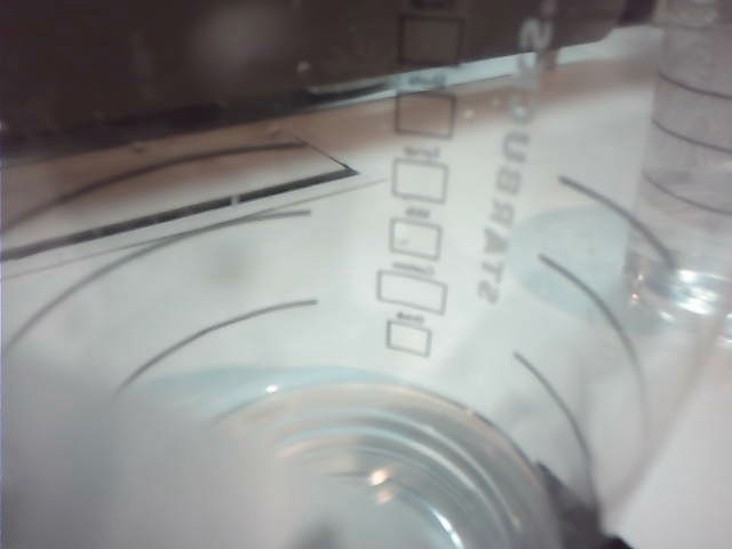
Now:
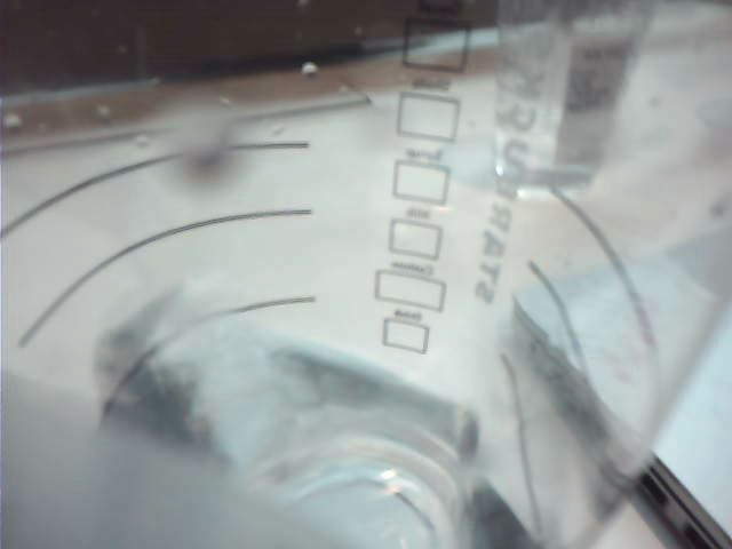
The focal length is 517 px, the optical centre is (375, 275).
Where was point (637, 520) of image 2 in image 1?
out of view
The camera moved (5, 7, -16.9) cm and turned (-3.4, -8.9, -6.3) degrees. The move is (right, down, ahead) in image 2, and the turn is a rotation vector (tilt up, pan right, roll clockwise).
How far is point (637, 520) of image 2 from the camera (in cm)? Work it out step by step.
Match in image 1: out of view, so can't triangulate
Depth by eye ≈ 15.7 cm
